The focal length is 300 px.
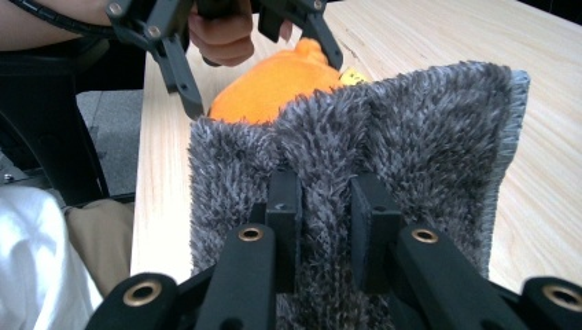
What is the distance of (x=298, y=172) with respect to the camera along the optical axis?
3.48 inches

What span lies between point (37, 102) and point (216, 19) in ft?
0.933

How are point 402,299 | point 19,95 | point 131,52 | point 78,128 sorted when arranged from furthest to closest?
point 131,52 > point 78,128 > point 19,95 > point 402,299

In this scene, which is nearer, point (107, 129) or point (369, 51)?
point (369, 51)

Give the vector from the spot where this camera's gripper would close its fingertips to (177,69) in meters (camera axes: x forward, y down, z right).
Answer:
(0.032, -0.053, -0.064)

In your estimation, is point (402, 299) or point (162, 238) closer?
point (402, 299)

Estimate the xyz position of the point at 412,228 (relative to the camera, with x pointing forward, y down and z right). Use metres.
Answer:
(0.070, 0.015, 0.029)

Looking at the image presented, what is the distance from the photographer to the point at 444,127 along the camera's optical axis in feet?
0.290

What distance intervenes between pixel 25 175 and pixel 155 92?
3.901 ft

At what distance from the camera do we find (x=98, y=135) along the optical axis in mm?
1334

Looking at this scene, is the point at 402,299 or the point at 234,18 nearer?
the point at 402,299

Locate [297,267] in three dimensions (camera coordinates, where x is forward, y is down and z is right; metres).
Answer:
(0.077, 0.027, 0.002)

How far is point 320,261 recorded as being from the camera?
8.7 centimetres

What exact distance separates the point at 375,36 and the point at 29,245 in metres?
0.457

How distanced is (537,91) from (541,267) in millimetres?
222

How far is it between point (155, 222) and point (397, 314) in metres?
0.198

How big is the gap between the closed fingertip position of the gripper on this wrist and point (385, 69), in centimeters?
29.5

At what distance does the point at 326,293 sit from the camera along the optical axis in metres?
0.087

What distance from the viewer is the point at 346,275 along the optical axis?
0.088 meters

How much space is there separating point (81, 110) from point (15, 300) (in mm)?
1550

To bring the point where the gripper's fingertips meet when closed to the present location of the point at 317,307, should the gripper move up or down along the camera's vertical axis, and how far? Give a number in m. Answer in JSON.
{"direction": "down", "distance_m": 0.035}

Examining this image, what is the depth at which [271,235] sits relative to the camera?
6.7cm

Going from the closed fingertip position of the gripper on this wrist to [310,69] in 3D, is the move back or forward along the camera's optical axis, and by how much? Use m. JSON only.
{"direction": "forward", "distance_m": 0.027}

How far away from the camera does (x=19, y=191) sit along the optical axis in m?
0.333

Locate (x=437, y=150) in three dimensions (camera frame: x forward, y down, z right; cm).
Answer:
(9.1, -0.4, 4.5)

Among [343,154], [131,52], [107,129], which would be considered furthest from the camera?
[107,129]

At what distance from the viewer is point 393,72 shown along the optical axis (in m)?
0.354
